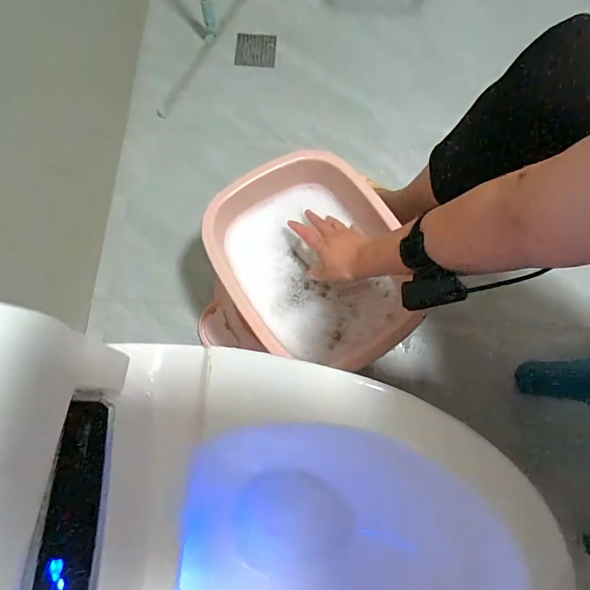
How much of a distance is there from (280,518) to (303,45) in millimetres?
1017

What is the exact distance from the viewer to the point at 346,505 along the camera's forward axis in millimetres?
574

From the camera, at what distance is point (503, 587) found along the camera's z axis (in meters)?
0.50

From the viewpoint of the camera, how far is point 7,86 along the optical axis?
41.85 inches

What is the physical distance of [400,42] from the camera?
1012mm

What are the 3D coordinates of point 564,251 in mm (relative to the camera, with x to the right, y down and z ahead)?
(233, -38, 369)

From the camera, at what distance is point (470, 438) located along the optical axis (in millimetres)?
444

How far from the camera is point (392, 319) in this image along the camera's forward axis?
0.71 m

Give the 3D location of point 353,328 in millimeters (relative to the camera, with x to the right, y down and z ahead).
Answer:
(98, 55, 709)

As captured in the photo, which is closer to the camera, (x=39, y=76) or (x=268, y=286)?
(x=268, y=286)

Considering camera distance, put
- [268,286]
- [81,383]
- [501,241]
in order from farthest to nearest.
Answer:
[268,286]
[501,241]
[81,383]

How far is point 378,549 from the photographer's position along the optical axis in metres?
0.55

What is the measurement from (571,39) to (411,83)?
599mm

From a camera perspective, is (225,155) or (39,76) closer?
(225,155)

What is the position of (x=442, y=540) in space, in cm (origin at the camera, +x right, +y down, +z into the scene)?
(18.4, 30.8, 53.9)

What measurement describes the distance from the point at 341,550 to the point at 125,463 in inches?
12.68

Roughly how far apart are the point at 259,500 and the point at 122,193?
2.346 feet

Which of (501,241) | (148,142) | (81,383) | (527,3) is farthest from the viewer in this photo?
(527,3)

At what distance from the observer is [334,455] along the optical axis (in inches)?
23.54

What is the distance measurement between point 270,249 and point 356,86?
1.763ft

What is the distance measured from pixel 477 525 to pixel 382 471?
4.98 inches

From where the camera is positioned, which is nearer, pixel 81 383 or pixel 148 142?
pixel 81 383

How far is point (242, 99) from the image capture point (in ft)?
3.32
